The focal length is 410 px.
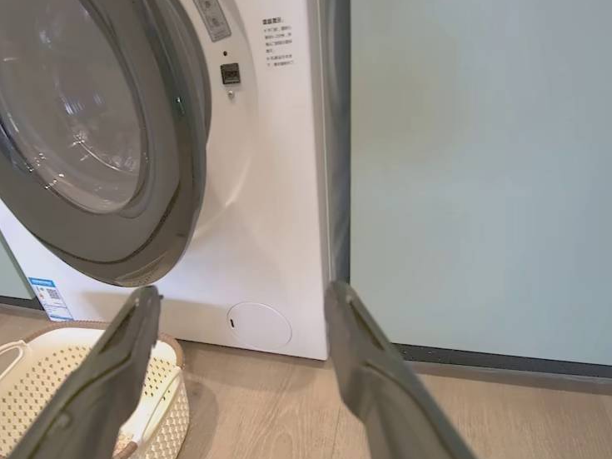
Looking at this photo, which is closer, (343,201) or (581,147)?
(581,147)

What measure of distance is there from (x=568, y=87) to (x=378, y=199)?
21.3 centimetres

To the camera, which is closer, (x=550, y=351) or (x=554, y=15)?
(x=554, y=15)

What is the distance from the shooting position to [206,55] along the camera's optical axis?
0.46 meters

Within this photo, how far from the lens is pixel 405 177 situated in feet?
1.63

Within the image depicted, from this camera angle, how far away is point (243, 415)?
630 mm

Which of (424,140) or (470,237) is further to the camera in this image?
(470,237)

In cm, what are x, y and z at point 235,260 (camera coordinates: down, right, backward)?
(4.8, -10.7, -60.6)

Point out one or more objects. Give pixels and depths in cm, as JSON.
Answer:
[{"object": "washing machine", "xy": [271, 206], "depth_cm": 54.2}]

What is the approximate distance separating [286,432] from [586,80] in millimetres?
564

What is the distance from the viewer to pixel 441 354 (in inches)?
25.59

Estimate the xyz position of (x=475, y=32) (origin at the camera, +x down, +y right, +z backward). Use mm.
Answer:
(-186, 159, -409)

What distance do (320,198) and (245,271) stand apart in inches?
6.96

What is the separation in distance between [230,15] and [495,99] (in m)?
0.29

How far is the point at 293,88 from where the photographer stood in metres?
0.45

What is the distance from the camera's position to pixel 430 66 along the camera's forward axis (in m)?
0.43

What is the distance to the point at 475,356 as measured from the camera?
0.64 meters

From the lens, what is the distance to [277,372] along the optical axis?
701 mm
